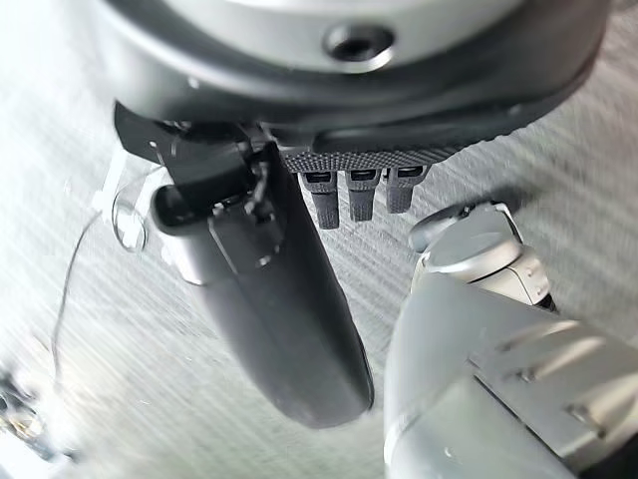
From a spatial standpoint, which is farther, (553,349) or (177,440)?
(177,440)

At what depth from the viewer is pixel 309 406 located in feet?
0.28

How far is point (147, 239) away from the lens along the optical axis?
82.1cm

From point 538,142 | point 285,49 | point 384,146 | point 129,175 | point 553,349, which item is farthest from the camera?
point 129,175

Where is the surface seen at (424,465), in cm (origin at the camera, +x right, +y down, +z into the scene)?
(4.9, 9.8, 13.7)

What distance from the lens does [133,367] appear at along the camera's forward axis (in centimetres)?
96.3

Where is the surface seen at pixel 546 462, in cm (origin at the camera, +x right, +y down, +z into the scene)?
(8.8, 8.1, 11.4)

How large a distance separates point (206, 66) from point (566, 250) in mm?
651

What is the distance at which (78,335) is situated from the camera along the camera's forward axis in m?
1.02

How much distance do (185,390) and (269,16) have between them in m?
1.06

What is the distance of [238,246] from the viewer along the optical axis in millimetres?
62

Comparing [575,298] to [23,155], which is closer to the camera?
[575,298]

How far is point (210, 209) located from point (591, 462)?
167 millimetres

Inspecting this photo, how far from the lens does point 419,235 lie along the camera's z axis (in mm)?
558

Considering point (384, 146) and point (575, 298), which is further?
point (575, 298)

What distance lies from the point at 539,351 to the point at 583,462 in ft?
0.17

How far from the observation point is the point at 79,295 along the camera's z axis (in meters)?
0.97

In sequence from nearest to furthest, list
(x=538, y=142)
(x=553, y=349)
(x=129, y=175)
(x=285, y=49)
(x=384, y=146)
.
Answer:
(x=285, y=49)
(x=384, y=146)
(x=553, y=349)
(x=538, y=142)
(x=129, y=175)

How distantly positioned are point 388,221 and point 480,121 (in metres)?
0.55

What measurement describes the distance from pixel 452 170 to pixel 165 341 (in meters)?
0.88

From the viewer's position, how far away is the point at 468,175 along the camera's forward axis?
53.1 centimetres

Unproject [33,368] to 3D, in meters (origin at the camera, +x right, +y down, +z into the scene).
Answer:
(-1.113, 0.458, 1.158)

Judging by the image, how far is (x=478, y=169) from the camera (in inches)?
20.68
